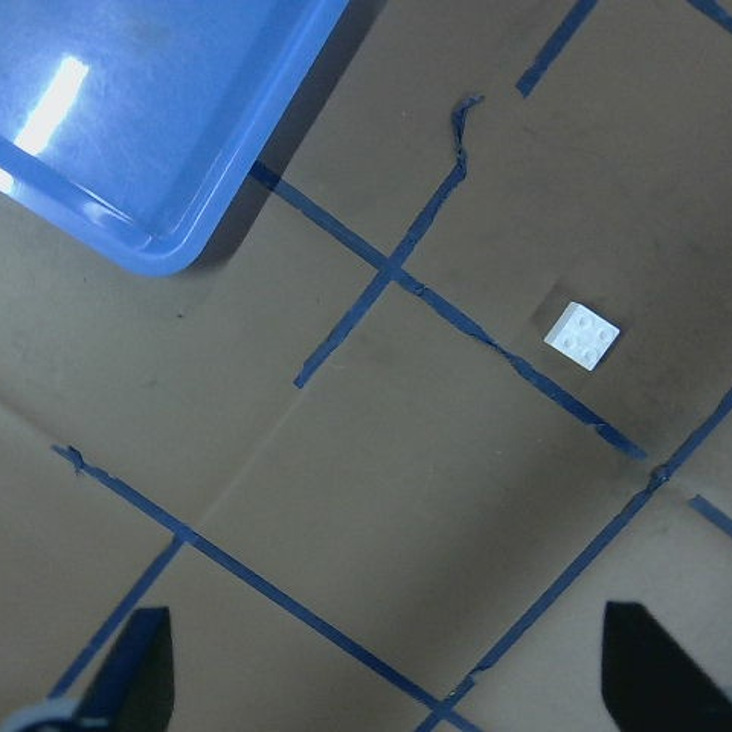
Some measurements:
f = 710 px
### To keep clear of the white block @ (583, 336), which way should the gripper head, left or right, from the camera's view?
left

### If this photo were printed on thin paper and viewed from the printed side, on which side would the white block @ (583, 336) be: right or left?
right

